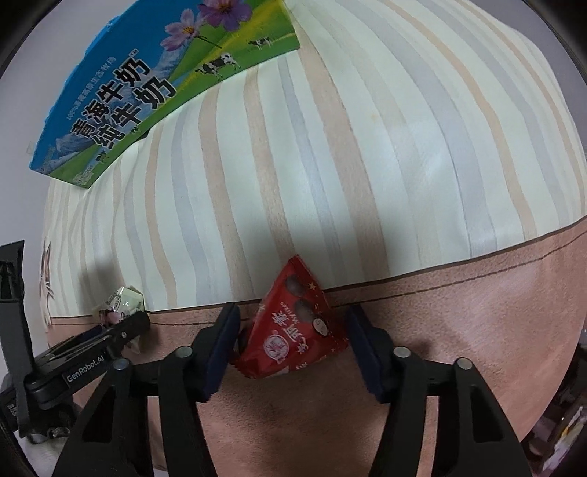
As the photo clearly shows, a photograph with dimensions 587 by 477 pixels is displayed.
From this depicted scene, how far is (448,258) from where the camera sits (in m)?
0.111

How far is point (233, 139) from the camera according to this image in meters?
0.149

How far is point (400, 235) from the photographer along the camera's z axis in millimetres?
118

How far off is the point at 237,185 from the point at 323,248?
0.237 ft

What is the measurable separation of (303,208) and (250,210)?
36 millimetres

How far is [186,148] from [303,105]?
10.6 cm

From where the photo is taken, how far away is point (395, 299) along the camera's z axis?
123 mm

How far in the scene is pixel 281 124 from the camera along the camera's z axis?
0.437 ft

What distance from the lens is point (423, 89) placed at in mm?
97

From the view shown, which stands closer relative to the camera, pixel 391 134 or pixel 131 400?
pixel 131 400

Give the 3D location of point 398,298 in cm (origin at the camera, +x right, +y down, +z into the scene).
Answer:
(6.4, 2.8, 12.3)

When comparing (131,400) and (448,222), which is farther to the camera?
(448,222)

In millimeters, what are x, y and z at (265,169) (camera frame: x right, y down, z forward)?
(-17, -53, 138)

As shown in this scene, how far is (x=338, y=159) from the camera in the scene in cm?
12.3

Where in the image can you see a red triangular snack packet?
[294, 323]

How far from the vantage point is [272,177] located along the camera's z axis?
0.137 metres

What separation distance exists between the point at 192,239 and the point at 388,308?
0.479ft

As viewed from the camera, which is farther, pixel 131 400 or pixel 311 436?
pixel 311 436
